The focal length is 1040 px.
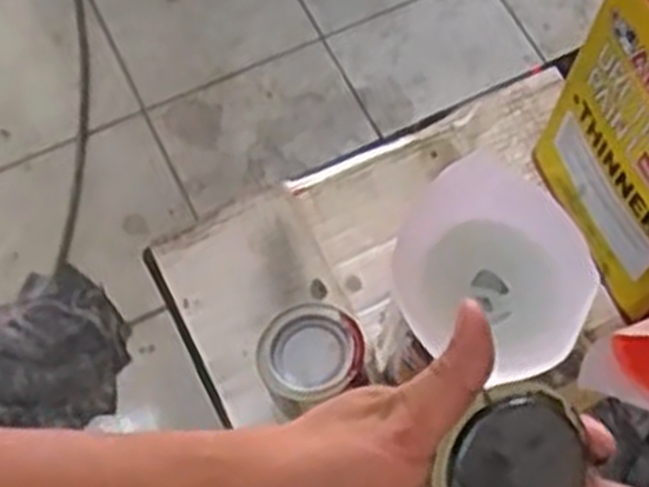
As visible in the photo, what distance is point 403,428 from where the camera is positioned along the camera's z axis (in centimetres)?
38.6

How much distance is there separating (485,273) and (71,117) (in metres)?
1.04

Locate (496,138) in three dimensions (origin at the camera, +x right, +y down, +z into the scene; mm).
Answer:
(132, -81, 790)

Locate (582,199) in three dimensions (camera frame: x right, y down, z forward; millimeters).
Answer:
(186, -32, 742)

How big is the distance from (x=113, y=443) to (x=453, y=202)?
0.27 meters

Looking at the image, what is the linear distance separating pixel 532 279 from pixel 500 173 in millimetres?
86

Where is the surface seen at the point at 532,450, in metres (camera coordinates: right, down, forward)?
(0.079, 0.078, 0.399)

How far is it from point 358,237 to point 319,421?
1.194 ft

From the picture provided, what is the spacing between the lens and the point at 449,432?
39.2cm

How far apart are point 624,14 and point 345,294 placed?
0.28m

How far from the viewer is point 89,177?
1520 mm

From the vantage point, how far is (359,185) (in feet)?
2.50

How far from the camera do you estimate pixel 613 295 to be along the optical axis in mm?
745

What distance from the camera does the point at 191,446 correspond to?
0.40m

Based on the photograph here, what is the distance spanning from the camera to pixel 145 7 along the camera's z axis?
5.334 ft

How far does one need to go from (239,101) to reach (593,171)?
0.91 metres

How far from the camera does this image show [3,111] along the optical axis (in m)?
1.53

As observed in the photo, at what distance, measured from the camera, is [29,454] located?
1.285 ft
